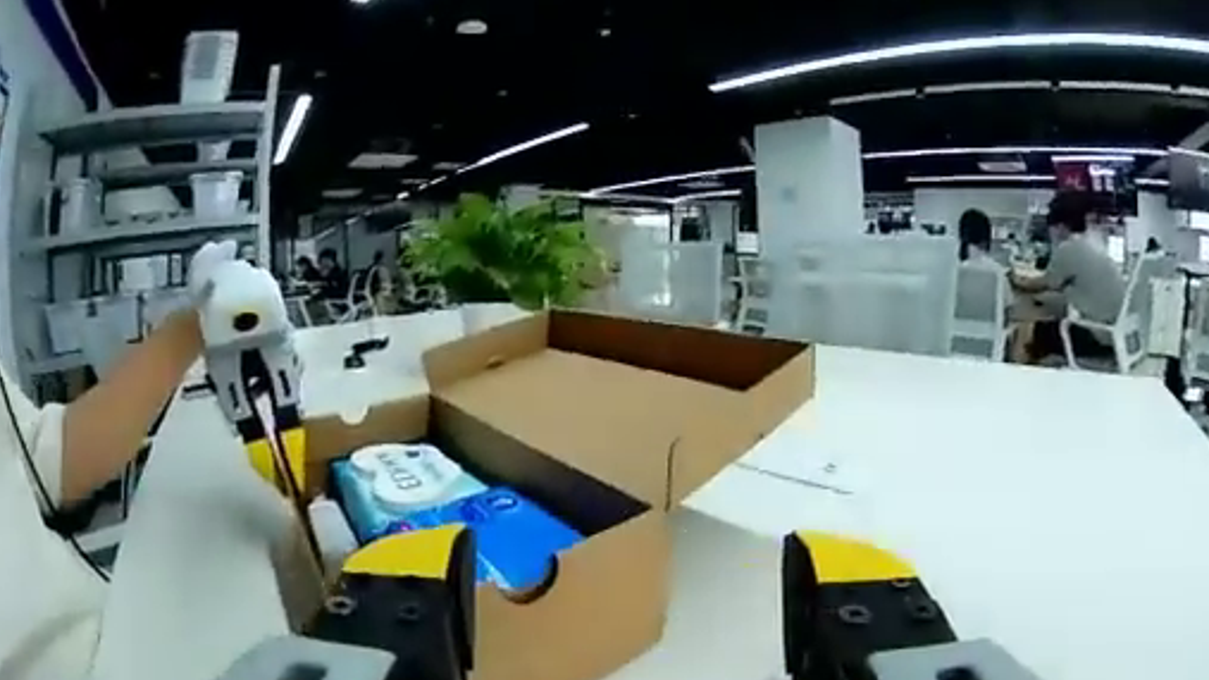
Measured across, the green plant comes to 0.176 meters.
Measured from the camera, the green plant is 0.884 meters away.
